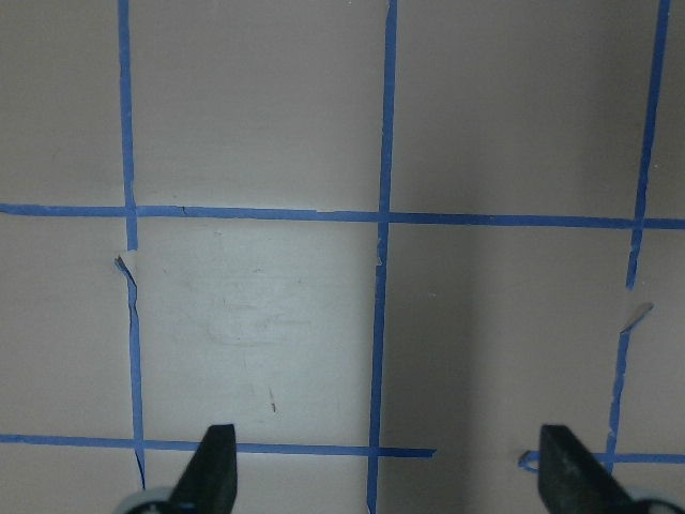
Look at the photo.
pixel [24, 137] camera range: 46.7 cm
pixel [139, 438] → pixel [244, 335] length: 15.7 cm
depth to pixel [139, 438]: 51.2 cm
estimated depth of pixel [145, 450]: 51.4 cm
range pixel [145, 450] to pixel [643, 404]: 51.1 cm
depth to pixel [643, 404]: 49.9 cm
